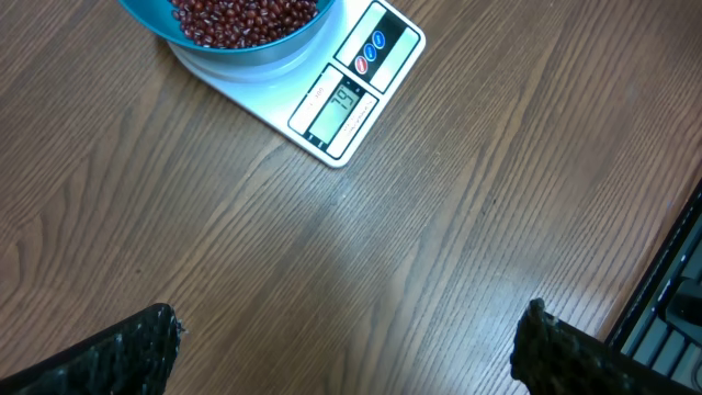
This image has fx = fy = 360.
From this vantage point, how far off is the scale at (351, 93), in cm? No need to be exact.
32 cm

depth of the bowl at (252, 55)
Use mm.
241 mm

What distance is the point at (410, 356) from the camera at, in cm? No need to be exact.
32 cm

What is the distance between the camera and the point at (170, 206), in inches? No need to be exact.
12 in

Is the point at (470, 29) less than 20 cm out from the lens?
no

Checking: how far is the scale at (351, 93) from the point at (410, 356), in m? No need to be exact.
0.24 m

